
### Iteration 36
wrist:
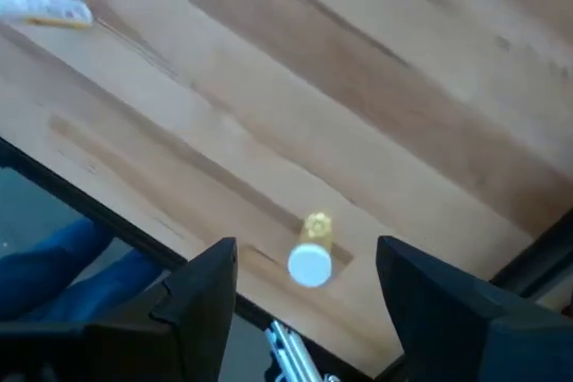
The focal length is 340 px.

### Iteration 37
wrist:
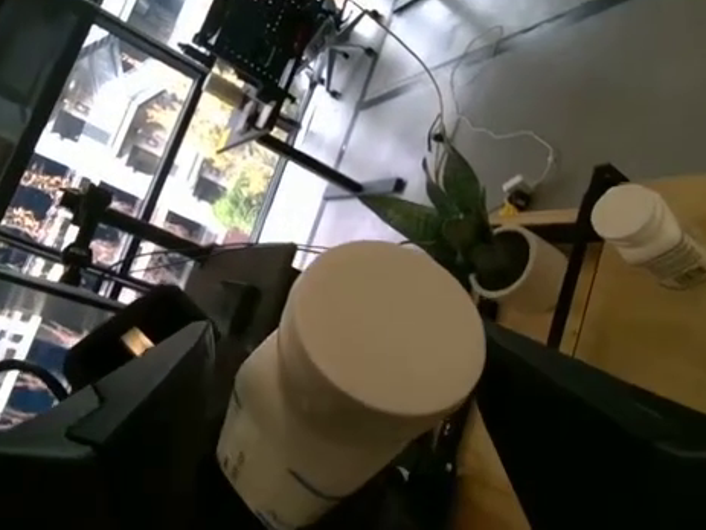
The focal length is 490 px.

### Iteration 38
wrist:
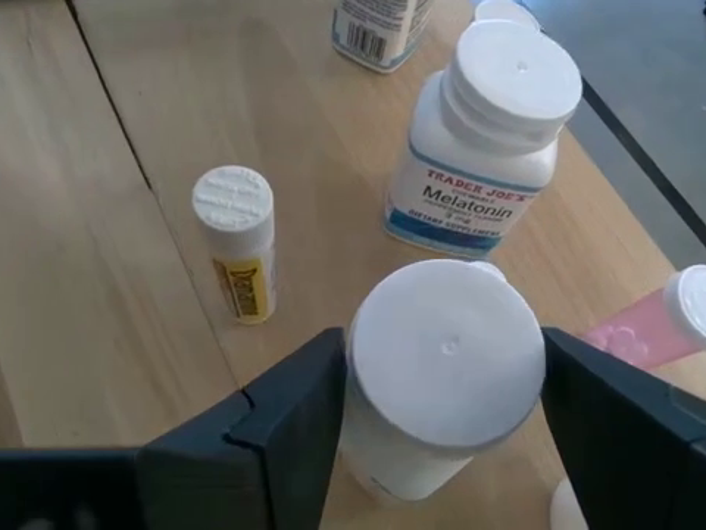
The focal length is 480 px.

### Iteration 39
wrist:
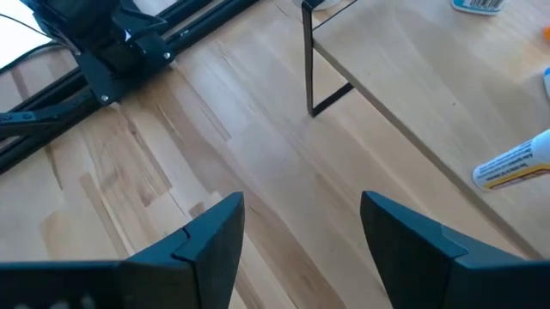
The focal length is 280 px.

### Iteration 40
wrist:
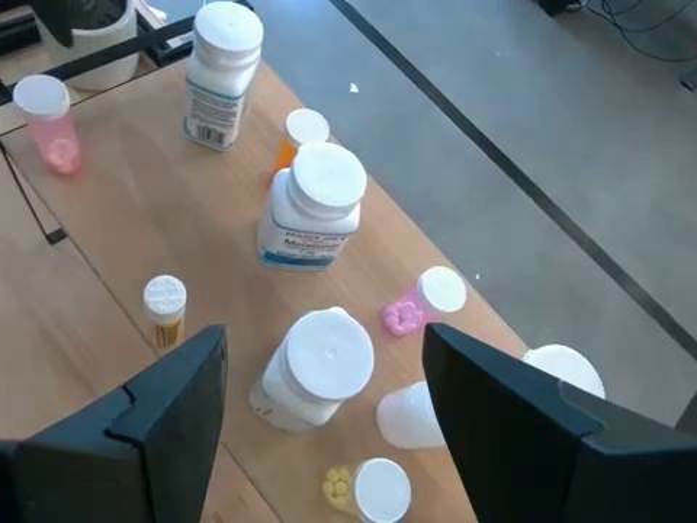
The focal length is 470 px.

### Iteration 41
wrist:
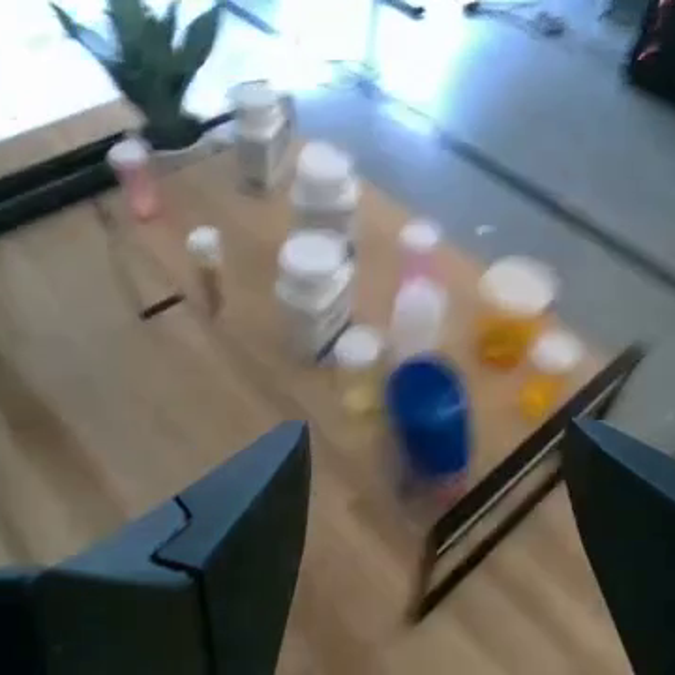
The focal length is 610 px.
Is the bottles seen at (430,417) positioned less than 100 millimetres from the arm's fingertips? No.
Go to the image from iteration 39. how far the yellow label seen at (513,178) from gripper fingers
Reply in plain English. Close to 129 millimetres.
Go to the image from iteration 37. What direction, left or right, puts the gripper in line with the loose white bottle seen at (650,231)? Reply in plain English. Right.
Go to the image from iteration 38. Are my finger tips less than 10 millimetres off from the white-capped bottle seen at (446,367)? No.
